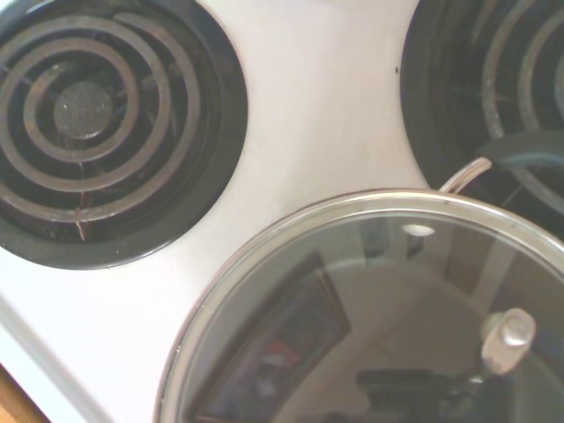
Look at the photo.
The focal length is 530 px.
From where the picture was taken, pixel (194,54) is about 359 mm away.
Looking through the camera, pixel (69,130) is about 351 mm away.
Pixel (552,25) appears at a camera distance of 346 mm.
